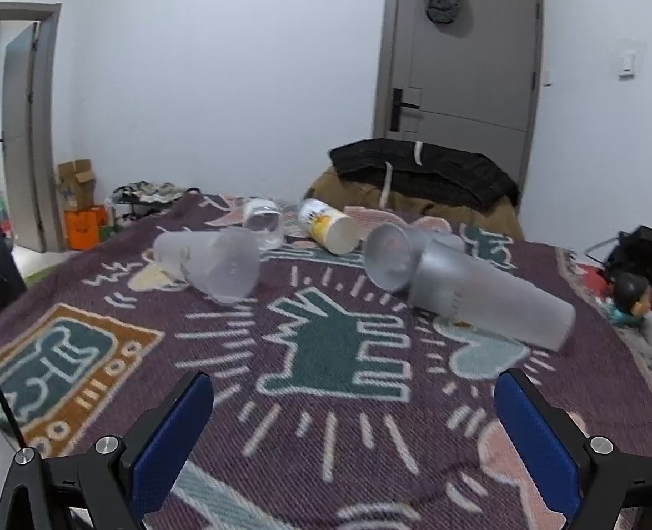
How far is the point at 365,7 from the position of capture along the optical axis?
4.812ft

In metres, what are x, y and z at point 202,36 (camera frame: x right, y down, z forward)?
(-0.781, -1.391, 1.653)

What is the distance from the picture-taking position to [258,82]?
5.706ft

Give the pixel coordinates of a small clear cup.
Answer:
(264, 222)

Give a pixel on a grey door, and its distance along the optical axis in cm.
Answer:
(463, 59), 148.8 cm

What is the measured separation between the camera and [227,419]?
0.240 metres

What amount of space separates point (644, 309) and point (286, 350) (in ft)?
1.571

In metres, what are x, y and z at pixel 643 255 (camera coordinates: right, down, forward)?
(0.545, -0.022, 0.399)

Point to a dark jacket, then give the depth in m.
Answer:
(424, 172), 0.819 m

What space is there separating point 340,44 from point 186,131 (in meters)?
1.072

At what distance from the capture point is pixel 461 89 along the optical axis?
1.562 metres

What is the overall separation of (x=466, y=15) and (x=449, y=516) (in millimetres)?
2054

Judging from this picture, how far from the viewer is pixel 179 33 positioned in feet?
5.432

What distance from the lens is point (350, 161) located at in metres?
0.863

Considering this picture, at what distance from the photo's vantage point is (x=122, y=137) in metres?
2.008

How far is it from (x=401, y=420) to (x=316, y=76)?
6.055 feet

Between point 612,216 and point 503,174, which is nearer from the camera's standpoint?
point 503,174

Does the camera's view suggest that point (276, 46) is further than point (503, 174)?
Yes

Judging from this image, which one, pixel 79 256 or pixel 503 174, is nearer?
pixel 79 256

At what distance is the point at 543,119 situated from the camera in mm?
1421
